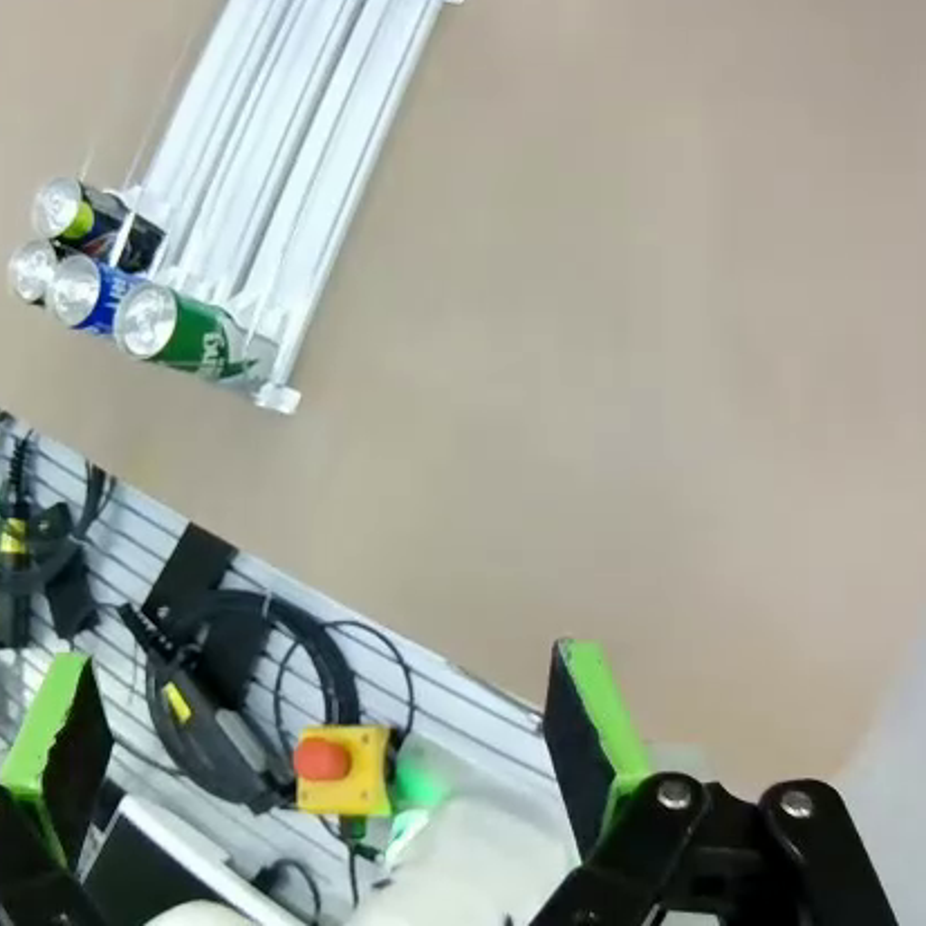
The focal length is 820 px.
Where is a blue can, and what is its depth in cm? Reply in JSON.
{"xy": [86, 292], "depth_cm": 54.1}
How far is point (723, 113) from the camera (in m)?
0.504
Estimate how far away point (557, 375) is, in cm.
53.9
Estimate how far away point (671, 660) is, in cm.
48.2
